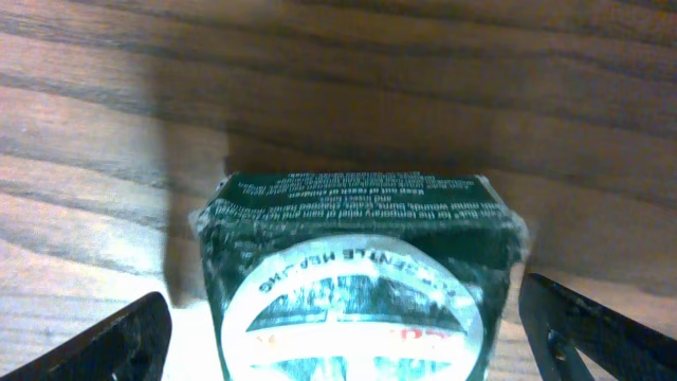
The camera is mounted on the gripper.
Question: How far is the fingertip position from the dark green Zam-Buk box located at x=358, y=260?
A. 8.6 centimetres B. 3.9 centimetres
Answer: B. 3.9 centimetres

